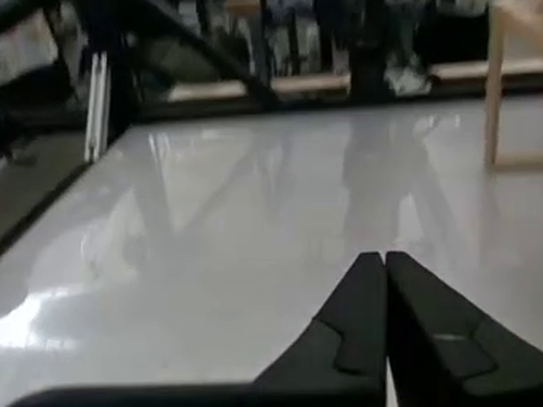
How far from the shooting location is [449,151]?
56.7 centimetres

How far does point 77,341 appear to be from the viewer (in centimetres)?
38.4

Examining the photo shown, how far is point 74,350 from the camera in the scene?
14.74 inches

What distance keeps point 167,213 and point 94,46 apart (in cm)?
37.6

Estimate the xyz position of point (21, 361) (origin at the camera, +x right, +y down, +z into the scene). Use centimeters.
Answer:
(-16.8, 10.7, 37.4)

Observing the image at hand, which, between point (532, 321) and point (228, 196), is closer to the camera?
point (532, 321)

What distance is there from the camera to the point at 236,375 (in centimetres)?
32.9

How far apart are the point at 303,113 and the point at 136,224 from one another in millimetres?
325

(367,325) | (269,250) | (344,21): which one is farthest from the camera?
(344,21)

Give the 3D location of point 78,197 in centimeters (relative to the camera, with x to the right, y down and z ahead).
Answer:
(-20.9, -0.7, 59.7)

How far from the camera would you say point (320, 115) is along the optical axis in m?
0.733

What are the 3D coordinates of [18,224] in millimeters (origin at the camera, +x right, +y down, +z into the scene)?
(-257, 22, 563)

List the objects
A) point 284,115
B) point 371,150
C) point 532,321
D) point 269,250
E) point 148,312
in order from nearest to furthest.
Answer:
point 532,321
point 148,312
point 269,250
point 371,150
point 284,115

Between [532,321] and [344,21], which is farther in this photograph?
[344,21]

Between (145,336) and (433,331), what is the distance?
333 mm

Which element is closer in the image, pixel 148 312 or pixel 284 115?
pixel 148 312

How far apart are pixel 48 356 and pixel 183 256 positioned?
0.128 m

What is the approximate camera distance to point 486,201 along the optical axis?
462mm

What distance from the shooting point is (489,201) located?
18.15 inches

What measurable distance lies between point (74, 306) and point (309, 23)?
0.343 m

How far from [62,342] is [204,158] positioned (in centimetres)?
31.0

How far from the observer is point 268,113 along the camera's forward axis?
0.768m

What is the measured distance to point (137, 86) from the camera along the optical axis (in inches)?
31.98
